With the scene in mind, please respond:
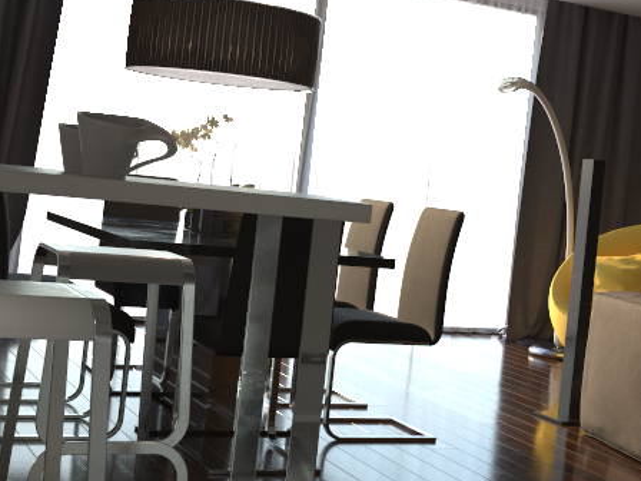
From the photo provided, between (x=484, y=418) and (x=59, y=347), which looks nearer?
(x=59, y=347)

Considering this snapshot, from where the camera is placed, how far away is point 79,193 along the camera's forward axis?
2435 millimetres

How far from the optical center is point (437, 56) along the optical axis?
904 centimetres

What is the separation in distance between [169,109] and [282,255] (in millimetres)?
3883

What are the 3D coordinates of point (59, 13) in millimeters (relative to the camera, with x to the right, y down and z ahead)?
(-1544, -1352, 7571)

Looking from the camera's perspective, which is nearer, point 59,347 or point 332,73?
point 59,347

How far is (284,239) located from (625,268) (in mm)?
3866

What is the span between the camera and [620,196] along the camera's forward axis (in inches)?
373

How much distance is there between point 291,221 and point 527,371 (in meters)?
3.65

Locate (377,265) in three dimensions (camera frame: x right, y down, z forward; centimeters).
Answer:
(22, 10, 488)

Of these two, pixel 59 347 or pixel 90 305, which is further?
pixel 59 347

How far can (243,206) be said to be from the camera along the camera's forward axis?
2559mm

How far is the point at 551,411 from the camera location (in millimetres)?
6195

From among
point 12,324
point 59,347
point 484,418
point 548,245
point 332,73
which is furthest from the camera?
point 548,245

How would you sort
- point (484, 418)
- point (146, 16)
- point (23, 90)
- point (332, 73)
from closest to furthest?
point (146, 16) < point (484, 418) < point (23, 90) < point (332, 73)

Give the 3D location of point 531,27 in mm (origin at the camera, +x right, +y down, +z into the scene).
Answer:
(1603, -1614, 9393)

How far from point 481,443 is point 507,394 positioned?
4.59 ft

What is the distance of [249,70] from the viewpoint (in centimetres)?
502

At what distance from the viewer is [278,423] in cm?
540

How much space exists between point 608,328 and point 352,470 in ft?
4.90

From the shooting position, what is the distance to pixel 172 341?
219 inches

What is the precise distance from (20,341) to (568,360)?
3303mm

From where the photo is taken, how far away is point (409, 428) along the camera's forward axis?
5478 mm
